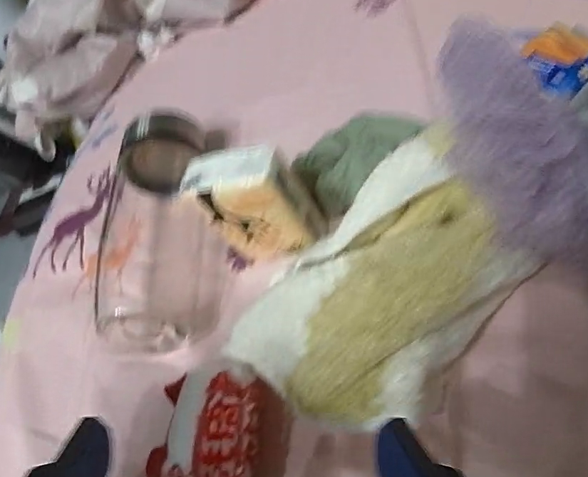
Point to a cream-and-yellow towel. [390, 311]
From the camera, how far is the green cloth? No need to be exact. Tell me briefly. Around 247 millimetres.
